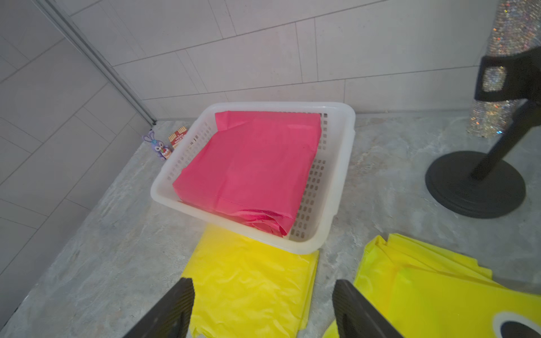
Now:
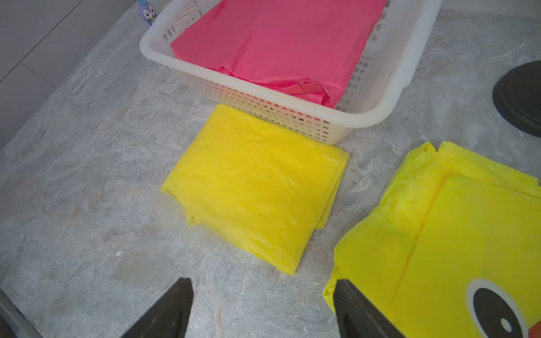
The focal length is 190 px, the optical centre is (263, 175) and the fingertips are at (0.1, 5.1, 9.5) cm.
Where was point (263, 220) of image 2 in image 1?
[253, 326]
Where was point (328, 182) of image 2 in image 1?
[303, 282]
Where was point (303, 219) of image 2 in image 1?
[286, 322]
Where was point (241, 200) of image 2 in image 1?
[234, 307]
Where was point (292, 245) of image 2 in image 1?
out of view
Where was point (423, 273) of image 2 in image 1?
out of view
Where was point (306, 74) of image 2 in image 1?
[266, 207]
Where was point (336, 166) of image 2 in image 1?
[308, 266]
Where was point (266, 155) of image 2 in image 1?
[252, 260]
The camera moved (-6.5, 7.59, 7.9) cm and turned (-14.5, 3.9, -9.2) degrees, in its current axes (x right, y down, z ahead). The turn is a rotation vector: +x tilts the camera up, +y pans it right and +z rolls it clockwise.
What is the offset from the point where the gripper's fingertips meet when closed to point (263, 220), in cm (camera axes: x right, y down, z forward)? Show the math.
Same point in image 1: (253, 326)
Lens distortion: small
With the camera's turn undone = (253, 326) rotated by (14.5, -3.9, 9.2) degrees = (225, 257)
Parallax in x = 225 - 263 = -38 px
Pixels from centre = 225 - 263 = -38 px
Depth = (focal length * move right - pixels from centre * move ahead) / parallax = (190 * (-6.5) - (-38) * 7.9) / (-38) = (-1235 - (-300.2)) / (-38) = -934.8 / (-38) = 24.6 cm
Right of the camera ~ -0.1 cm
Down from the camera ~ 5.4 cm
From the fingertips = (right, down, depth) - fingertips = (-0.1, 5.4, 24.6) - (0.1, 5.1, 9.5) = (-0.2, 0.3, 15.1) cm
Between the fingers? no
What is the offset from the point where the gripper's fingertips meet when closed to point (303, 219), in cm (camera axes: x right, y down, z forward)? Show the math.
Same point in image 1: (286, 322)
Lens distortion: small
With the camera's turn undone = (286, 322) rotated by (14.5, -3.9, 9.2) degrees = (254, 257)
Parallax in x = 254 - 303 = -49 px
Pixels from centre = 254 - 263 = -9 px
Depth = (focal length * move right - pixels from centre * move ahead) / parallax = (190 * (-6.5) - (-9) * 7.9) / (-49) = (-1235 - (-71.1)) / (-49) = -1163.9 / (-49) = 23.8 cm
Right of the camera ~ 5.0 cm
Down from the camera ~ 5.2 cm
From the fingertips = (right, down, depth) - fingertips = (5.0, 5.2, 23.8) - (0.1, 5.1, 9.5) = (4.9, 0.1, 14.3) cm
Between the fingers? no
